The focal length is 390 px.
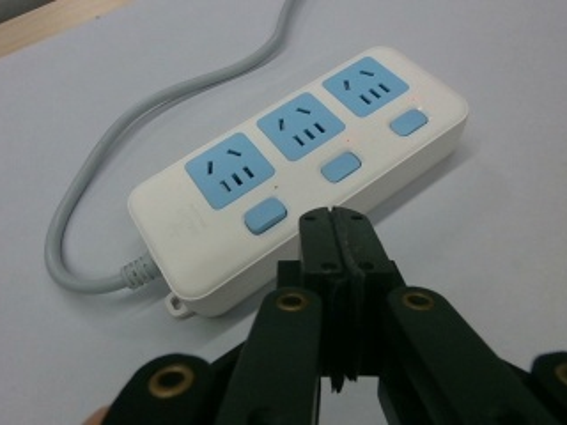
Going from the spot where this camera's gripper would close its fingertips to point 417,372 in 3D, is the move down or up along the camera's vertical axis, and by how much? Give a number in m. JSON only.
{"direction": "down", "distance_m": 0.017}

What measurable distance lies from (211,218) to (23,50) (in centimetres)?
25.9

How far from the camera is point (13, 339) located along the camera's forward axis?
190mm

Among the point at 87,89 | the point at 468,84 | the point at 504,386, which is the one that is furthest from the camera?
the point at 87,89

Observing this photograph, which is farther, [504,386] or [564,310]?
[564,310]

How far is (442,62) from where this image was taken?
246mm

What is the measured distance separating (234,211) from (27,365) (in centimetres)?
12.1

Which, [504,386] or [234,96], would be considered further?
[234,96]

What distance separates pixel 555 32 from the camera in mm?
249

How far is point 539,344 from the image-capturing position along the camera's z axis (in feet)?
0.519

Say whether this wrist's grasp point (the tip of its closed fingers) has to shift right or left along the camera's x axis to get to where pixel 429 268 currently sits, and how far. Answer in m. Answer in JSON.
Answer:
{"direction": "right", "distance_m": 0.055}

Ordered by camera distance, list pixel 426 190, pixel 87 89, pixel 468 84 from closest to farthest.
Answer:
pixel 426 190 < pixel 468 84 < pixel 87 89

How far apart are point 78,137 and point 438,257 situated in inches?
9.06

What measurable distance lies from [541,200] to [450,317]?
161 mm

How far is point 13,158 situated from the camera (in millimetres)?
252

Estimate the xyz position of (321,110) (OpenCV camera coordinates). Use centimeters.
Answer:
(1.9, -5.2, 19.5)

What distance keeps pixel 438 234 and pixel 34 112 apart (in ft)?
0.903

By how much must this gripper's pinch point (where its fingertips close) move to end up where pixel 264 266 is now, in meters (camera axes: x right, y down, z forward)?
(-0.022, 0.016, 0.056)

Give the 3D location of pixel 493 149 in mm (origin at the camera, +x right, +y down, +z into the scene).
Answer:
(116, -35, 207)

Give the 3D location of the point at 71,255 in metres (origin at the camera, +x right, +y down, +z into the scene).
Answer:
(-0.113, 0.023, 0.209)

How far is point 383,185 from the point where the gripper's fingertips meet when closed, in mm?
79

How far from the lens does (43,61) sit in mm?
301

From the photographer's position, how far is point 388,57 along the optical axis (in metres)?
0.209

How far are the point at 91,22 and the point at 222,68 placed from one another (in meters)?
0.138

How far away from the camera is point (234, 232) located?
0.169 meters

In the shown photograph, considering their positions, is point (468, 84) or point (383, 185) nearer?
point (383, 185)

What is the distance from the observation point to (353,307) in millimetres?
80
